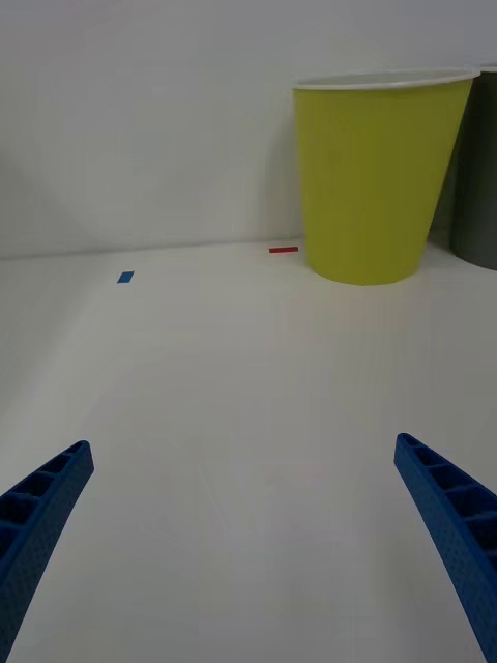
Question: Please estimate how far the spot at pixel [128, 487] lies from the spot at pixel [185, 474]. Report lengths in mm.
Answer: 44

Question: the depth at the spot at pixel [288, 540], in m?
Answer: 0.267

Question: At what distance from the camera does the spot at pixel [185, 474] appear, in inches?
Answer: 12.4

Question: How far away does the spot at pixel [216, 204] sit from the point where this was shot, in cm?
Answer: 63.8

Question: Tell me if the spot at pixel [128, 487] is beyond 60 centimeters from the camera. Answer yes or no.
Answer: No

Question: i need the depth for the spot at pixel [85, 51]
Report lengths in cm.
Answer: 52.5

